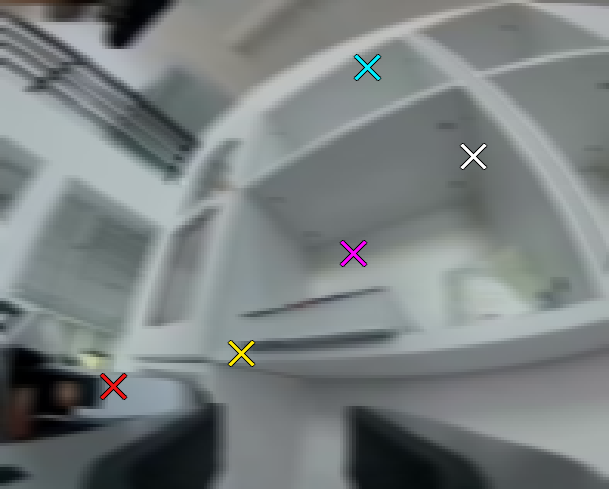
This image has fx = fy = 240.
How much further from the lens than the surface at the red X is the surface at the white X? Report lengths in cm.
24.2 centimeters farther.
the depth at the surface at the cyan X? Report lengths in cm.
It's roughly 50.2 centimeters from the lens.
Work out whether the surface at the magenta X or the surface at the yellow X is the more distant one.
The more distant is the surface at the magenta X.
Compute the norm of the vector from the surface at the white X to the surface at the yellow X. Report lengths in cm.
Estimated: 44.3 centimeters.
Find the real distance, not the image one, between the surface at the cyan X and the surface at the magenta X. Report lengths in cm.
Around 43.4 centimeters, point to point.
